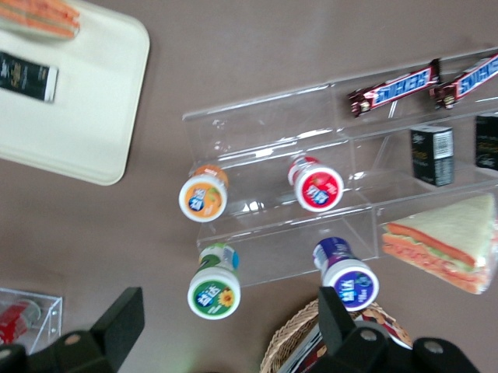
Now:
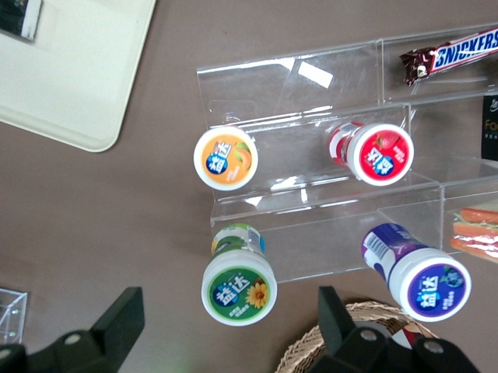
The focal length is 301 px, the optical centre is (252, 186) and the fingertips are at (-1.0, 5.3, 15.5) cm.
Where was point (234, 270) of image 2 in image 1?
[209, 282]
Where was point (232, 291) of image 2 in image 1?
[208, 296]
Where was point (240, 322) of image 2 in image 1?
[217, 316]
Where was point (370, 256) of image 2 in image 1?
[317, 262]
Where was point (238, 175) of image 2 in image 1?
[212, 210]
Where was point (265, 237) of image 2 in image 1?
[239, 251]
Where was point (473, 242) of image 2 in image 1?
[396, 248]
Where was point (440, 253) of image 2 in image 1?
[357, 263]
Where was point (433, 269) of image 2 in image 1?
[348, 275]
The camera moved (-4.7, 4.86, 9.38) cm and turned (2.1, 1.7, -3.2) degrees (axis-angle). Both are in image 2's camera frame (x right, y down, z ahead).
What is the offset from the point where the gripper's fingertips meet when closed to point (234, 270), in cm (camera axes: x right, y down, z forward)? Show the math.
Same point in image 1: (209, 282)
Lens distortion: small
Corrected for the turn = (209, 282) rotated by (-2.1, -1.7, 3.2) degrees = (194, 292)
Shift in x = 194 − 234 = -40 px
Pixels from centre = 194 − 252 = -58 px
Depth = (focal length × move right − pixels from centre × move ahead) / shift = (301 × (-4.7) − (-58) × 9.38) / (-40) = (-1414.7 − (-544.04)) / (-40) = -870.66 / (-40) = 21.8 cm
Right of the camera = (x − centre x) × depth / focal length = (234 − 252) × 21.8 / 301 = -1.3 cm
Down from the camera = (y − centre y) × depth / focal length = (270 − 186) × 21.8 / 301 = 6.1 cm
Offset = (right, down, depth) − fingertips = (-1.3, 6.1, 21.8) − (-1.0, 5.3, 15.5) = (-0.3, 0.8, 6.3) cm
Between the fingers? no
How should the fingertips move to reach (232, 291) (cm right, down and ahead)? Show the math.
Same point in image 1: (208, 296)
Lens distortion: small
Corrected for the turn = (208, 296) rotated by (-2.1, -1.7, 3.2) degrees = (192, 306)
Shift in x = 192 − 232 = -40 px
Pixels from centre = 192 − 252 = -60 px
Depth = (focal length × move right − pixels from centre × move ahead) / shift = (301 × (-4.7) − (-60) × 9.38) / (-40) = (-1414.7 − (-562.8)) / (-40) = -851.9 / (-40) = 21.3 cm
Right of the camera = (x − centre x) × depth / focal length = (232 − 252) × 21.3 / 301 = -1.4 cm
Down from the camera = (y − centre y) × depth / focal length = (291 − 186) × 21.3 / 301 = 7.4 cm
Offset = (right, down, depth) − fingertips = (-1.4, 7.4, 21.3) − (-1.0, 5.3, 15.5) = (-0.4, 2.1, 5.8) cm
Between the fingers? no
